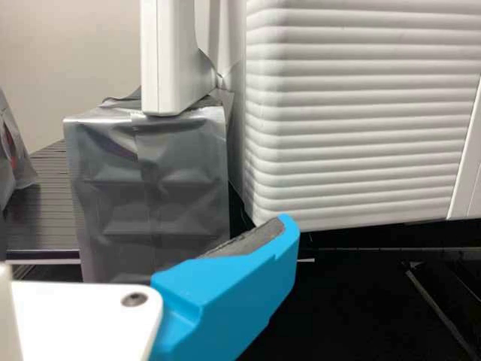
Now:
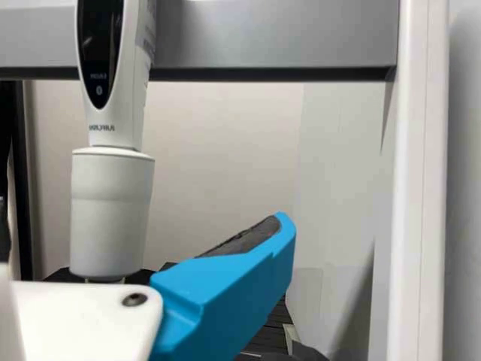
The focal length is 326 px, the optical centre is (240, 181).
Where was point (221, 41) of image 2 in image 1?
out of view
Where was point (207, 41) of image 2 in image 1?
out of view
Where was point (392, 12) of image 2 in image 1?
out of view
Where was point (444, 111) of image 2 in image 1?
out of view
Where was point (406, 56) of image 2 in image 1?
out of view
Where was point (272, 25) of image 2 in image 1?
out of view
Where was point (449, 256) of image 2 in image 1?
out of view
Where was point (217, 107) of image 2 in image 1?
out of view
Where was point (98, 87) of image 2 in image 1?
out of view
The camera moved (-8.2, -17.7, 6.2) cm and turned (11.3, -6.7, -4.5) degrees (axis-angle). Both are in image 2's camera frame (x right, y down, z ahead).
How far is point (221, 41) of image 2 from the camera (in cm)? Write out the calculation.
In image 1: out of view, so can't triangulate
Estimated depth ≈ 17.8 cm
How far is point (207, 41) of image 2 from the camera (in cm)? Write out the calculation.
In image 1: out of view, so can't triangulate
Estimated depth ≈ 17.9 cm
